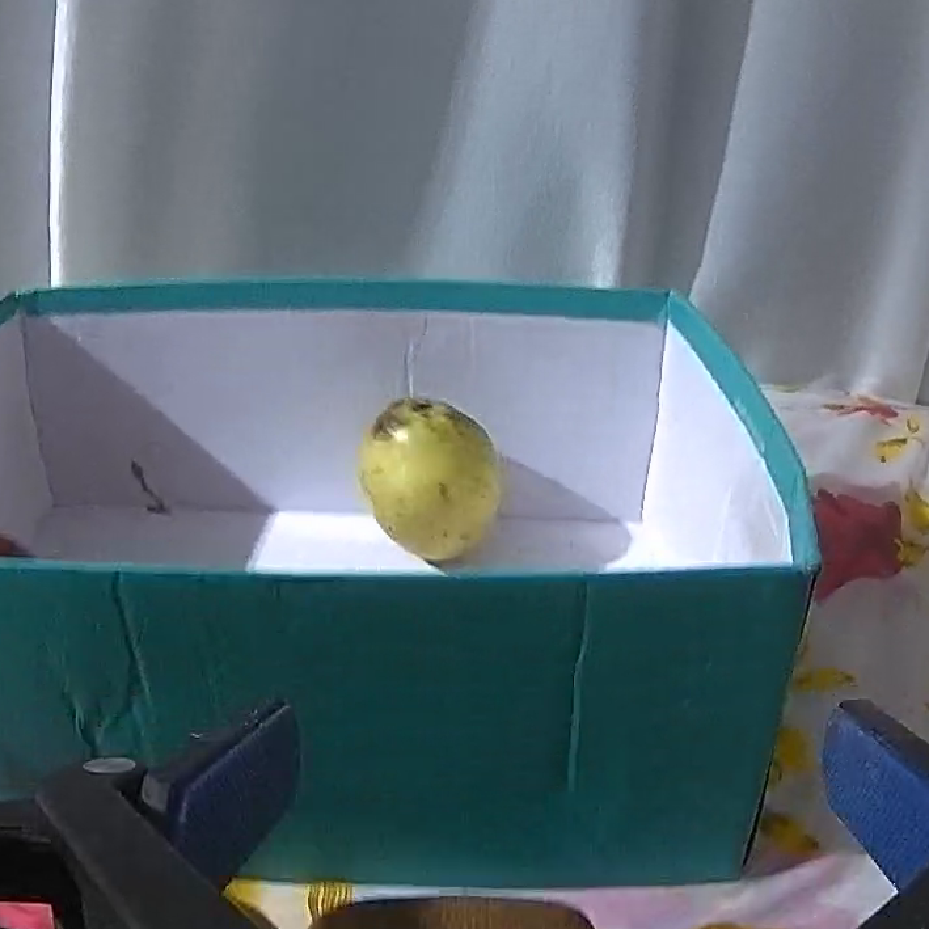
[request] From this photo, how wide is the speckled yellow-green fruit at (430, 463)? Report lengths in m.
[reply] 0.058 metres.
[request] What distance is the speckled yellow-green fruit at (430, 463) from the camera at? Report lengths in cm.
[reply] 35.2 centimetres.
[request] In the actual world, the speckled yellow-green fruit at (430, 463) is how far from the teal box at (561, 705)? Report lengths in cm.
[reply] 15.4 centimetres.
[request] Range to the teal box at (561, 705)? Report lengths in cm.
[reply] 21.7 centimetres.
